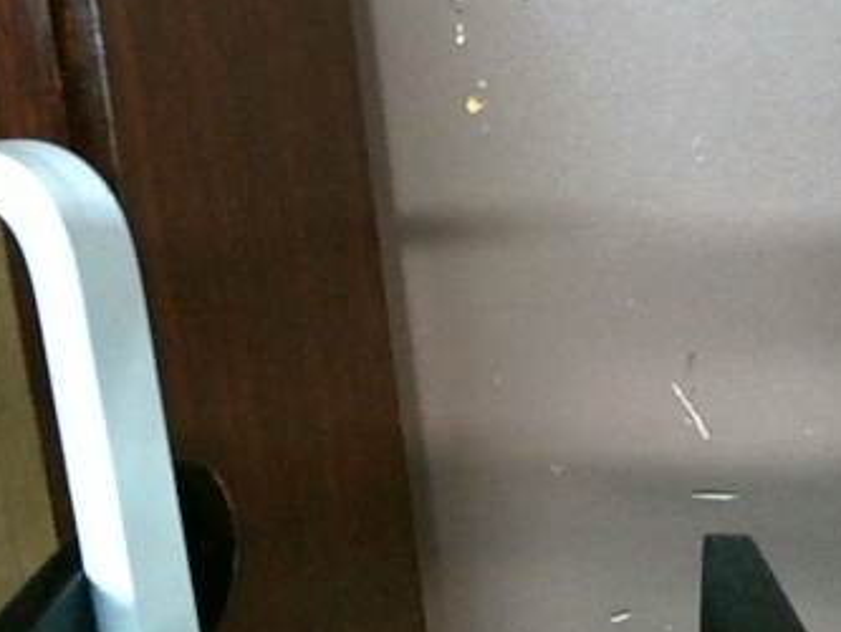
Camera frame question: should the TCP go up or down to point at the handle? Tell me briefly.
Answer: Up.
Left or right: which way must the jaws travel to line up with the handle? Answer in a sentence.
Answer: I'm going with left.
